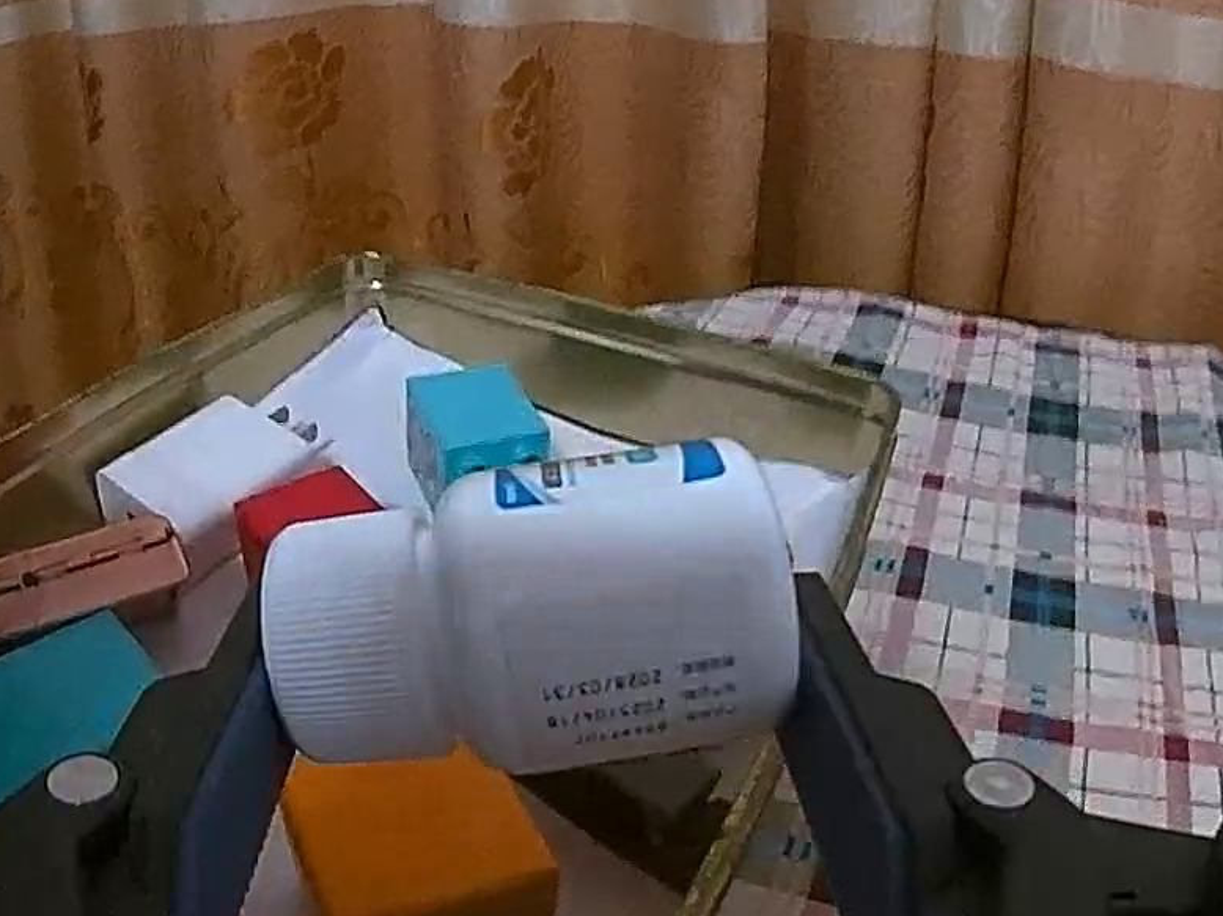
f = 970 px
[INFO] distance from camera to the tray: 0.316 m
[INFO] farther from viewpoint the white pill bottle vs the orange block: The orange block
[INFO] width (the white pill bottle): 0.032 m
